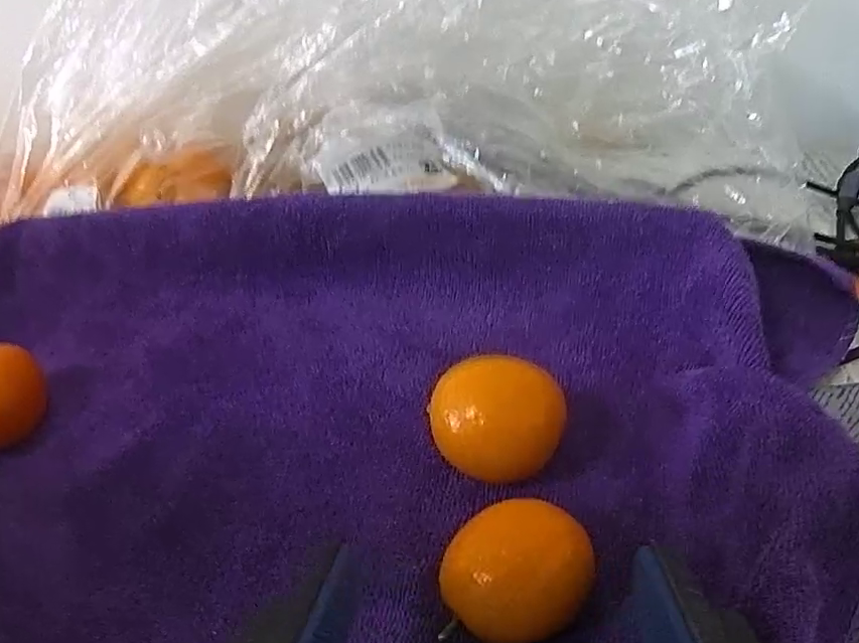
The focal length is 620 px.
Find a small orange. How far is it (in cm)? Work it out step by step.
Position in the image: (516, 571)
Endpoints: (467, 631), (568, 513)
Size in pixels = √((568 - 467)² + (631 - 513)²) = 155 px
Real size ≈ 3.3 cm
Depth = focal length · real size / size in pixels = 620 · 3.3 / 155 = 13.2 cm
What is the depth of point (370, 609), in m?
0.139
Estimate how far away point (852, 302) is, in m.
0.186
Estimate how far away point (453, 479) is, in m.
0.164
